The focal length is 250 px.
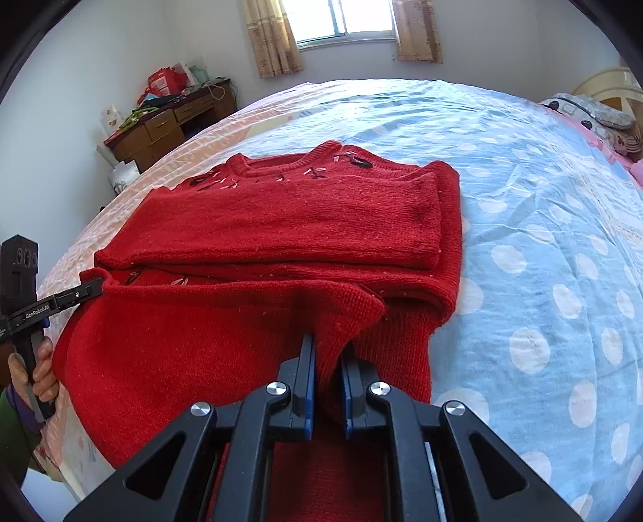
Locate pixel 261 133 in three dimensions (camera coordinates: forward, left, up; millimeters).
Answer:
(434, 129, 293)

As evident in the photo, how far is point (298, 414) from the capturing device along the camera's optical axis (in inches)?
2.73

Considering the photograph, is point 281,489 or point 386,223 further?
point 386,223

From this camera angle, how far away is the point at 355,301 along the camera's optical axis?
104 millimetres

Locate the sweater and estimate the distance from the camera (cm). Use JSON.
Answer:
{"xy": [281, 225], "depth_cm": 17.7}

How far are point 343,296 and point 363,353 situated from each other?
3.0cm

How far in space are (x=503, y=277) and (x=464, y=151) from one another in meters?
0.220

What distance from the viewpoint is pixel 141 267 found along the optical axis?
201mm

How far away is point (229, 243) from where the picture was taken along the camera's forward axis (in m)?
0.174

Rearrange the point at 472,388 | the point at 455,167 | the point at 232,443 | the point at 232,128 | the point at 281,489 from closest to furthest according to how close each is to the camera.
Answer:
the point at 232,443 → the point at 281,489 → the point at 472,388 → the point at 455,167 → the point at 232,128

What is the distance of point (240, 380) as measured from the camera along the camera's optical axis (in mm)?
110

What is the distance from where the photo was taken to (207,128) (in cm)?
66.0

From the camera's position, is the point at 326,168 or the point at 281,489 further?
the point at 326,168

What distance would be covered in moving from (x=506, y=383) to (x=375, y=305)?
0.085m

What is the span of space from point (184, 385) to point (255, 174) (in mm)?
255

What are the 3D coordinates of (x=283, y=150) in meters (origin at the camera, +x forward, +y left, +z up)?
(0.337, 0.062, 0.192)

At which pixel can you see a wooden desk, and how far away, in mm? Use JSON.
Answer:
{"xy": [169, 125], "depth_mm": 1280}

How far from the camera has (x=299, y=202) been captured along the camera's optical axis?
19.3cm

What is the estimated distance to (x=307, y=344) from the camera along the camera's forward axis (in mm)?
104
